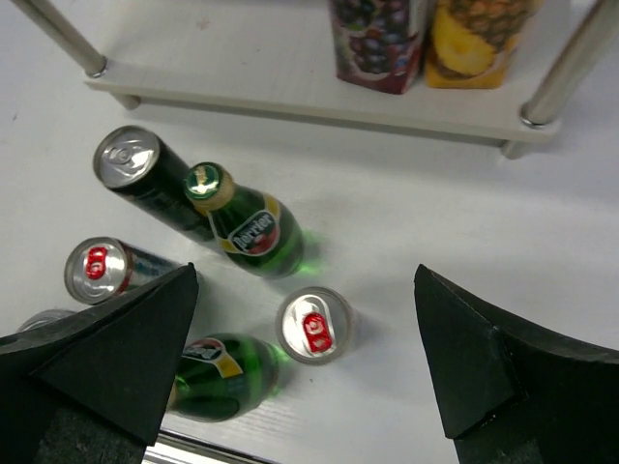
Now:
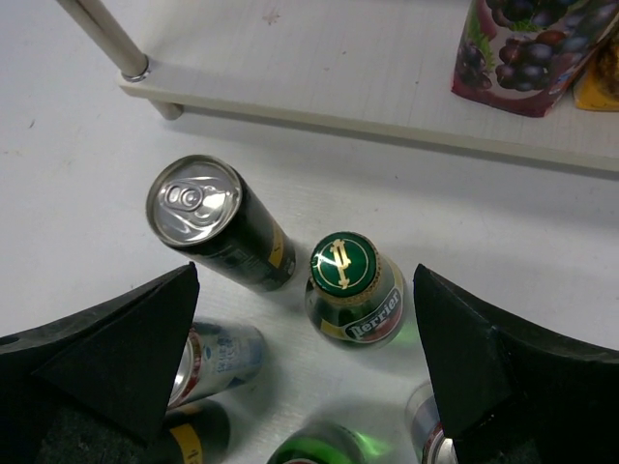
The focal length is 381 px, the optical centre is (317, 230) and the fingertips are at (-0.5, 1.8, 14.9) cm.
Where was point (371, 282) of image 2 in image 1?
[220, 190]
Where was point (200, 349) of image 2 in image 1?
[133, 263]
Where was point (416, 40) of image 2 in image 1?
[312, 38]
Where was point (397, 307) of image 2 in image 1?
[272, 228]
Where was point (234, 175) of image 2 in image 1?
[155, 138]
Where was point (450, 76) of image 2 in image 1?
[334, 65]
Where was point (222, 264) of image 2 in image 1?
[152, 206]
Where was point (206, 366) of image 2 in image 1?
[138, 278]
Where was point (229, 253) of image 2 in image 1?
[155, 196]
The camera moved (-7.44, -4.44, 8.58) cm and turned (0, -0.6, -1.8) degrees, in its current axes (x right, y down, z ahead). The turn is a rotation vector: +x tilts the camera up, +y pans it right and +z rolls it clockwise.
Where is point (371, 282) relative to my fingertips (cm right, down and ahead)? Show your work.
In image 1: (220, 190)
Lens distortion: small
With the camera's turn undone = (220, 190) rotated by (0, 0.6, 1.8) degrees = (226, 187)
Shift in x = 226 − 371 = -145 px
Pixels from centre = 226 − 317 = -91 px
Depth = (focal length × move right − pixels from centre × move ahead) ÷ shift = (381 × (-7.44) − (-91) × 8.58) ÷ (-145) = (-2834.64 − (-780.78)) ÷ (-145) = -2053.86 ÷ (-145) = 14.2 cm
Right of the camera = (x − centre x) × depth ÷ focal length = (371 − 317) × 14.2 ÷ 381 = 2.0 cm
Down from the camera = (y − centre y) × depth ÷ focal length = (282 − 230) × 14.2 ÷ 381 = 1.9 cm
From the fingertips = (right, down, depth) − fingertips = (2.0, 1.9, 14.2) − (-0.5, 1.8, 14.9) = (2.5, 0.1, -0.7) cm
Is that point where the fingertips would close? maybe
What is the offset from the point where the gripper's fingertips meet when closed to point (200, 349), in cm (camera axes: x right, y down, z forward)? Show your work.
In image 1: (133, 263)
Lens distortion: small
With the camera's turn undone = (133, 263) rotated by (0, 0.6, 1.8) degrees = (137, 257)
Shift in y = 257 − 349 = -92 px
Pixels from centre = 257 − 230 = 27 px
Depth = (focal length × move down − pixels from centre × move ahead) ÷ shift = (381 × (-4.44) − 27 × 8.58) ÷ (-92) = (-1691.64 − 231.66) ÷ (-92) = -1923.3 ÷ (-92) = 20.9 cm
Right of the camera = (x − centre x) × depth ÷ focal length = (200 − 317) × 20.9 ÷ 381 = -6.4 cm
Down from the camera = (y − centre y) × depth ÷ focal length = (349 − 230) × 20.9 ÷ 381 = 6.5 cm
From the fingertips = (right, down, depth) − fingertips = (-6.4, 6.5, 20.9) − (-0.5, 1.8, 14.9) = (-5.9, 4.7, 6.0) cm
Is that point where the fingertips would close? no
